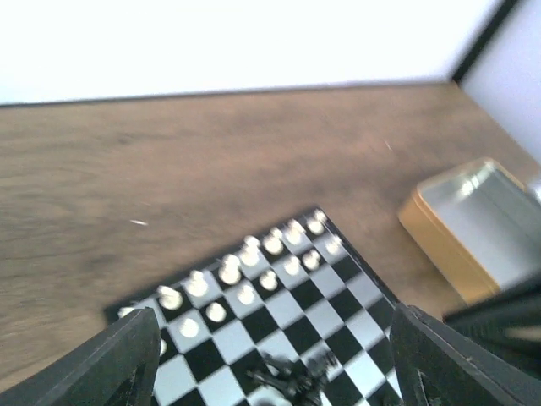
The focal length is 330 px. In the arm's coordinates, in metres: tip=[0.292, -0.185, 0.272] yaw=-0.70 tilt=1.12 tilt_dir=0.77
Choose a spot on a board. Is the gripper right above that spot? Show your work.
Board: pixel (335, 306)
Going straight down, the gripper lands: below the image
Gap right in the image ≈ 0.113 m
Gap up in the image ≈ 0.108 m
Image right, in the arm's axes = (cos(yaw), sin(yaw)) = (cos(-0.70), sin(-0.70)) = (0.765, -0.644)
Image up, in the arm's axes = (-sin(yaw), cos(yaw)) = (0.644, 0.765)
Move = gap right × image right + gap up × image up = 0.113 × (0.765, -0.644) + 0.108 × (0.644, 0.765) = (0.156, 0.010) m
Target = tip + move = (0.292, -0.185) + (0.156, 0.010) = (0.448, -0.175) m
Length of the move = √(0.156² + 0.010²) = 0.156 m
Lined up (within 0.02 m)? 0.156 ≥ 0.02, so no
